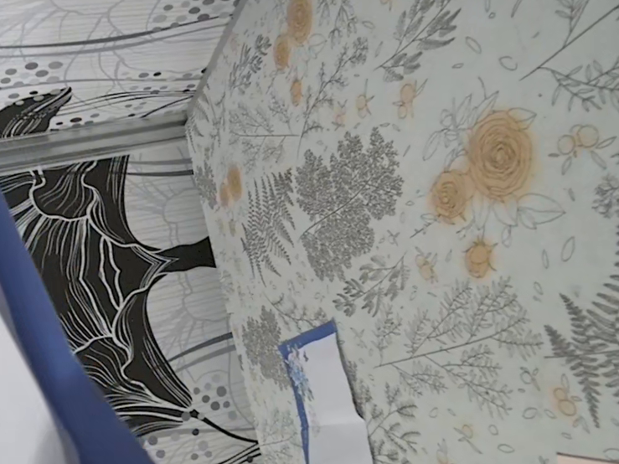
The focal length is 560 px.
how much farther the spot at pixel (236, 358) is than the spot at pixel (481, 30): 465 mm
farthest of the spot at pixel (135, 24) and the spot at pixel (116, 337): The spot at pixel (116, 337)
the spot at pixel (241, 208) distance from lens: 655 mm
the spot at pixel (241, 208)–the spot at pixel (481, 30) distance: 357 mm
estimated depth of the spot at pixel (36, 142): 731 mm
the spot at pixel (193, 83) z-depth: 759 mm
